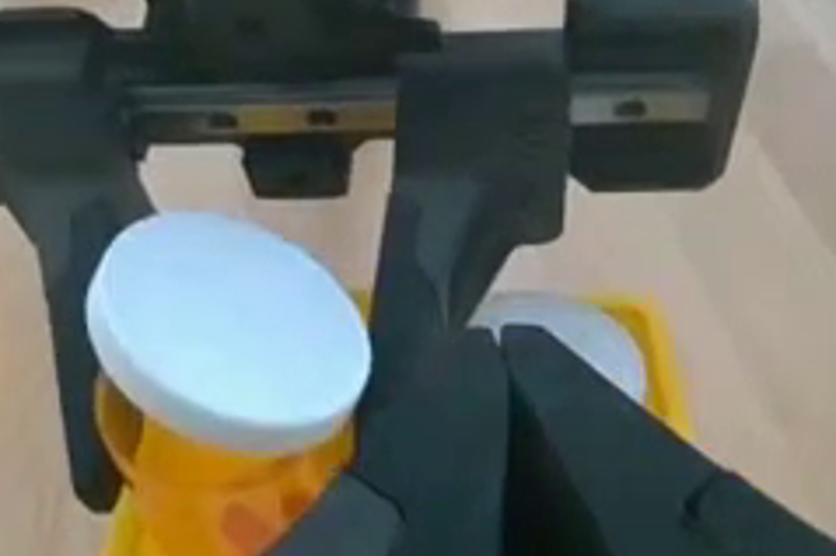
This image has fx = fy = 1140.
Quick check: width of the white cap near <222, 316>? Answer in mm. Use a full sentence.
For the white cap near <222, 316>, the width is 45 millimeters.
how far away is the white cap near <222, 316> from the camera in this shot
Answer in mm. Use a full sentence.
From the lens, the white cap near <222, 316> is about 177 millimeters away.
